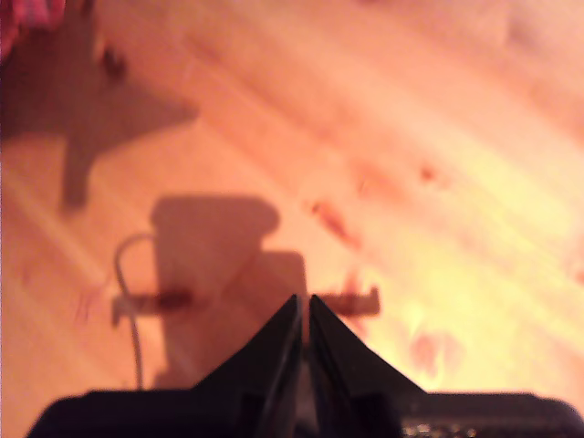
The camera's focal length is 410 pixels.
the surface at 501,79 depth (from camera)	35.8 cm
Euclidean the surface at 313,270–the surface at 35,293	21.4 cm
depth at the surface at 35,293	32.0 cm
the surface at 313,270 camera depth	31.8 cm
